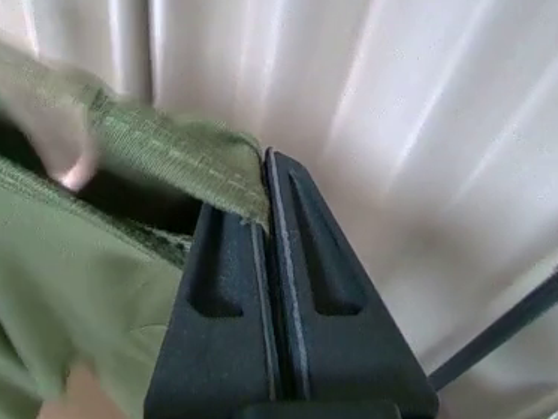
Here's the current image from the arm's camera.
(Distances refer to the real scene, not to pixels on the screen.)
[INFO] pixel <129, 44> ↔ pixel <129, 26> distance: 31 mm.
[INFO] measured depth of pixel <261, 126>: 701 mm.
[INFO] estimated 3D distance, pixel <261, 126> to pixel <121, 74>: 226 mm.
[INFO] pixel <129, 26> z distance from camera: 630 mm.
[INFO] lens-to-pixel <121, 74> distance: 698 mm.
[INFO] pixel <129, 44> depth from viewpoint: 656 mm.
